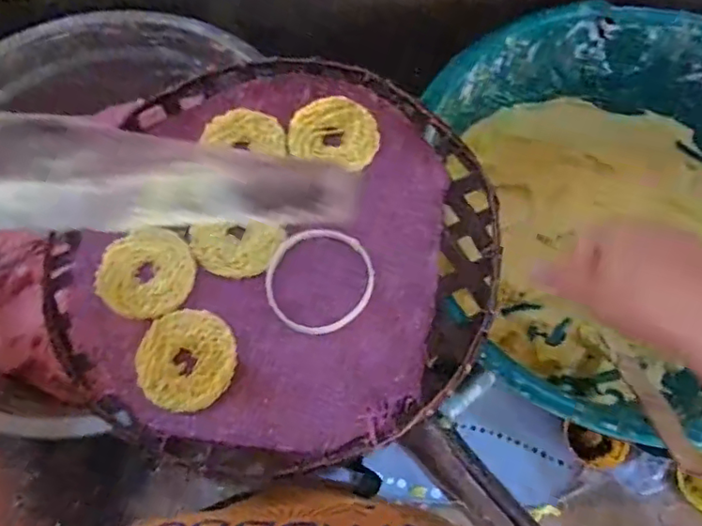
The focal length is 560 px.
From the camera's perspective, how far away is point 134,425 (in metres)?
0.43

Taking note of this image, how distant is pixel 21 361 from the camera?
1.830ft

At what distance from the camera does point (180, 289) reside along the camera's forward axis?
0.47 m

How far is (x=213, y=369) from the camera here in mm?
439

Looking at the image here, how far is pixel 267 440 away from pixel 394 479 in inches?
8.13

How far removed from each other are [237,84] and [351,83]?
0.369 ft

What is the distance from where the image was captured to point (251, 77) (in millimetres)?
556

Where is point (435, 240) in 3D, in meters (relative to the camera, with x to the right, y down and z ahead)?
(0.072, -0.019, 0.481)

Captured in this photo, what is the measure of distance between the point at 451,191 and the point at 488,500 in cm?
28.3

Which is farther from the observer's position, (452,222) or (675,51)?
(675,51)

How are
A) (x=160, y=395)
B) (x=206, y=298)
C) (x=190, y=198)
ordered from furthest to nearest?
(x=206, y=298), (x=160, y=395), (x=190, y=198)

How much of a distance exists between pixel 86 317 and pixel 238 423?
0.526 ft

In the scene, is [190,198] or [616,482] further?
[616,482]

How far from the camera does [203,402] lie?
1.422 ft

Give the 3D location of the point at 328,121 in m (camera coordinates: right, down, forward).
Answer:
(-0.020, -0.130, 0.521)

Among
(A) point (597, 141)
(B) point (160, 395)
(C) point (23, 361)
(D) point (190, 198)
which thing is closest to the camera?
(D) point (190, 198)

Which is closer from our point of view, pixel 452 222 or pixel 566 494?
pixel 452 222

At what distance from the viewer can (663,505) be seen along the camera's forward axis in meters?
0.57

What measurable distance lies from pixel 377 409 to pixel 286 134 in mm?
260

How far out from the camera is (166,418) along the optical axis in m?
0.43

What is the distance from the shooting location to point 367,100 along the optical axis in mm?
534

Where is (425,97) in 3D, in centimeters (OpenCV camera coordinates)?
(7.5, -16.6, 56.7)

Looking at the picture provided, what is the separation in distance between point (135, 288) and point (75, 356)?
71 mm
